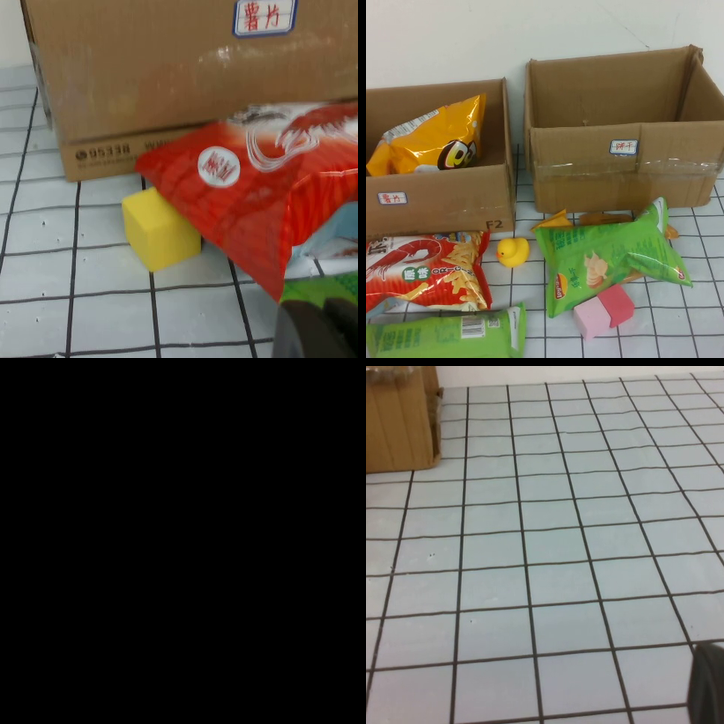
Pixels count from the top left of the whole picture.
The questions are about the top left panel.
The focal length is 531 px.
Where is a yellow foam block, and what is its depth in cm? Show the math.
Position in the image: (160, 230)
Edges: (143, 189), (175, 263)
Span in pixels = √((175 − 143)² + (263 − 189)²) = 81 px
Real span ≈ 5.0 cm
Distance from the camera = focal length × real span / span in pixels = 531 × 5.0 / 81 = 32.8 cm
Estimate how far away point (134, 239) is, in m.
0.34
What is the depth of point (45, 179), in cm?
43.0
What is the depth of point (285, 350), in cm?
10.4
